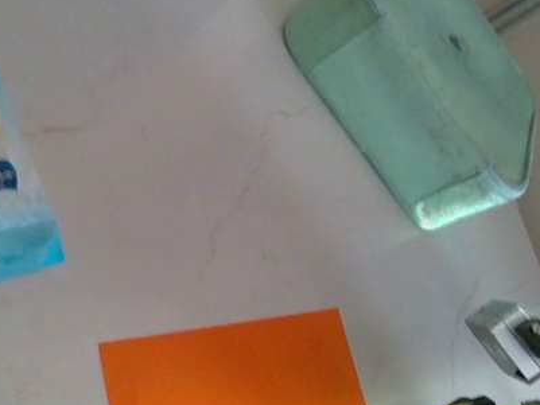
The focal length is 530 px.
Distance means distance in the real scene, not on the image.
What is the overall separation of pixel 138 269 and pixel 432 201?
1.031 ft

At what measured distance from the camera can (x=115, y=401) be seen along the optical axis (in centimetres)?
24.4

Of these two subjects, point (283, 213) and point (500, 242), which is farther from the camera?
point (500, 242)

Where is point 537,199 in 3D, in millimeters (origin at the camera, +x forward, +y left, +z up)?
(800, -382, 2)

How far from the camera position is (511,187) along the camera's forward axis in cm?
48.1

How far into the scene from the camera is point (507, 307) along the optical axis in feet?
1.021

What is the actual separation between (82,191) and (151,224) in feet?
0.144

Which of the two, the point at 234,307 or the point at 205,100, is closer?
the point at 234,307

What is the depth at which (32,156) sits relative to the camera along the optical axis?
26.6 centimetres

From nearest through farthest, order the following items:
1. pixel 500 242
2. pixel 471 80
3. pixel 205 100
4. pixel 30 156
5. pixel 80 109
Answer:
pixel 30 156
pixel 80 109
pixel 205 100
pixel 471 80
pixel 500 242

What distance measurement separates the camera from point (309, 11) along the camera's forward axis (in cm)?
47.2

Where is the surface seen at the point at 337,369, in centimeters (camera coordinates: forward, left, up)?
(36.7, -4.7, -11.7)

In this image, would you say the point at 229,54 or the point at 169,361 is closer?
the point at 169,361

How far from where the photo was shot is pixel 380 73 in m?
0.465

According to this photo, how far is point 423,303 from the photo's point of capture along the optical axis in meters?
0.481

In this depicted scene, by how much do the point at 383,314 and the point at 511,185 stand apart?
0.165 m

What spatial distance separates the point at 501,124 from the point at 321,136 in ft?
0.601

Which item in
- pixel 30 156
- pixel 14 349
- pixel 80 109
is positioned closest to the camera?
pixel 14 349

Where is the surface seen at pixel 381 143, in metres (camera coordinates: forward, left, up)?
(0.492, -0.099, 0.052)

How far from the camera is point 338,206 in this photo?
17.52 inches

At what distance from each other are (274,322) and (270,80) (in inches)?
8.14

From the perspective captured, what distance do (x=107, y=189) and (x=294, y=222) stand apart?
15.3cm

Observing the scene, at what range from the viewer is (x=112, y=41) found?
33.9cm
